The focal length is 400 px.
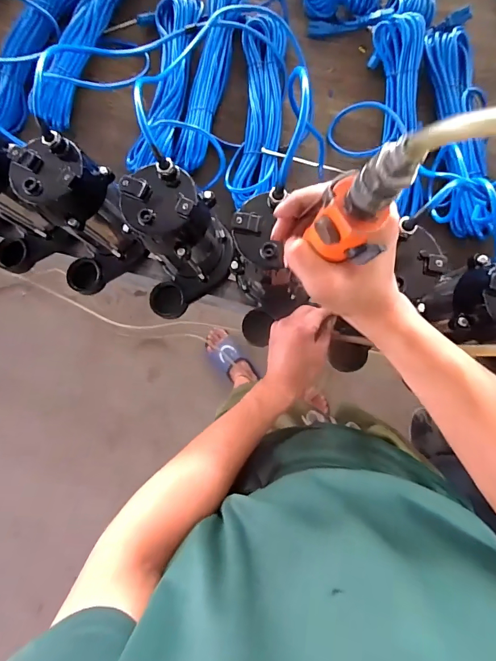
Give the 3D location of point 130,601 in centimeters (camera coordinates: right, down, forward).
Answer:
(-9.2, 20.7, 34.6)

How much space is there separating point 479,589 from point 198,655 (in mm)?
182

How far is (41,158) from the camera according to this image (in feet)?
1.42

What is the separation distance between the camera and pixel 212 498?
17.02 inches

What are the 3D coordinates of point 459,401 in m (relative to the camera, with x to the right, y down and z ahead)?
(0.158, 0.051, 0.314)

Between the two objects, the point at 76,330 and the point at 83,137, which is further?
the point at 76,330

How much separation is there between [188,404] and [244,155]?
1.06 m

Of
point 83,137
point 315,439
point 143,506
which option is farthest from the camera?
point 83,137

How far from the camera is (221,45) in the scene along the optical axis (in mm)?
625

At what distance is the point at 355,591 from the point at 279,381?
25.1 centimetres

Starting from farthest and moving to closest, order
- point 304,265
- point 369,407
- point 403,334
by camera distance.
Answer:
point 369,407
point 403,334
point 304,265

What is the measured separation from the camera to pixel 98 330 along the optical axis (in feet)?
4.47

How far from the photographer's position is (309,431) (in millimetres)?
517

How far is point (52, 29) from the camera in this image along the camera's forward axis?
679 millimetres

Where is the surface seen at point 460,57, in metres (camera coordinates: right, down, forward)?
(0.352, -0.453, 0.608)

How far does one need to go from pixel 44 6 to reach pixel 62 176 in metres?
0.53

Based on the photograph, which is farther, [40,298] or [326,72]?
[40,298]

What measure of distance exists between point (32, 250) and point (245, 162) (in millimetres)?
371

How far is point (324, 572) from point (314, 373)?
0.25m

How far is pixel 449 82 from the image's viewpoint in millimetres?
608

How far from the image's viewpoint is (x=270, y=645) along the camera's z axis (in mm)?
266

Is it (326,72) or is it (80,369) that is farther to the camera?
(80,369)

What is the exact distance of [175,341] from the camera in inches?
57.08
